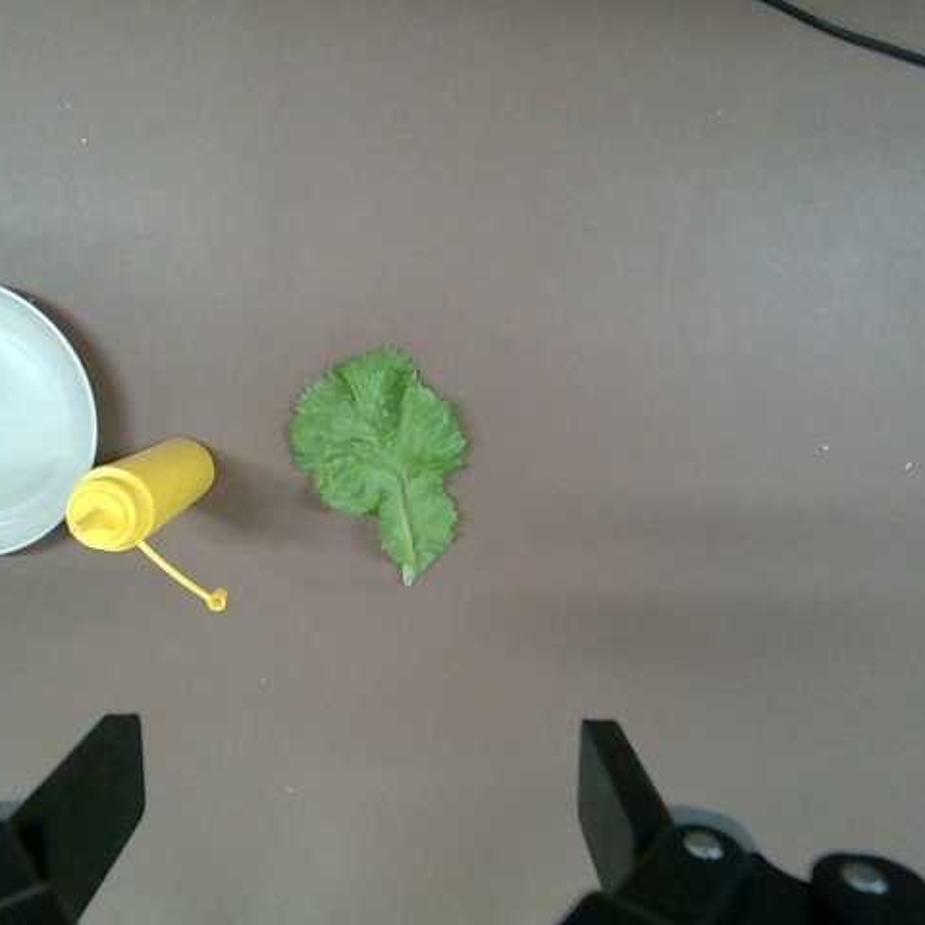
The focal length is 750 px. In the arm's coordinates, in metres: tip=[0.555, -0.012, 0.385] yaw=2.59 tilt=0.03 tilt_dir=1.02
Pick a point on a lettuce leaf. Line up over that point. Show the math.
Lettuce leaf: pixel (376, 438)
Spot straight below the gripper: (396, 473)
Error right in the image ≈ -0.014 m
Error up in the image ≈ 0.024 m
Image right, in the arm's axes = (cos(yaw), sin(yaw)) = (cos(2.59), sin(2.59)) = (-0.852, 0.524)
Image up, in the arm's axes = (-sin(yaw), cos(yaw)) = (-0.524, -0.852)
Move = error right × image right + error up × image up = -0.014 × (-0.852, 0.524) + 0.024 × (-0.524, -0.852) = (-0.001, -0.028) m
Goal = tip + move = (0.555, -0.012) + (-0.001, -0.028) = (0.554, -0.040) m
Length of the move = √((-0.001)² + (-0.028)²) = 0.028 m
Lined up before moving (within 0.02 m)? 0.028 ≥ 0.02, so no
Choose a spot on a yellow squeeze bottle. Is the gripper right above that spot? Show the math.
Yellow squeeze bottle: pixel (132, 496)
Spot straight below the gripper: (396, 473)
Error right in the image ≈ -0.140 m
Error up in the image ≈ 0.009 m (measured parallel to the ground, though from here the point appears below the landing spot)
Image right, in the arm's axes = (cos(yaw), sin(yaw)) = (cos(2.59), sin(2.59)) = (-0.852, 0.524)
Image up, in the arm's axes = (-sin(yaw), cos(yaw)) = (-0.524, -0.852)
Move = error right × image right + error up × image up = -0.140 × (-0.852, 0.524) + 0.009 × (-0.524, -0.852) = (0.115, -0.081) m
Goal = tip + move = (0.555, -0.012) + (0.115, -0.081) = (0.670, -0.093) m
Length of the move = √(0.115² + (-0.081)²) = 0.141 m
Lined up (within 0.02 m)? 0.141 ≥ 0.02, so no
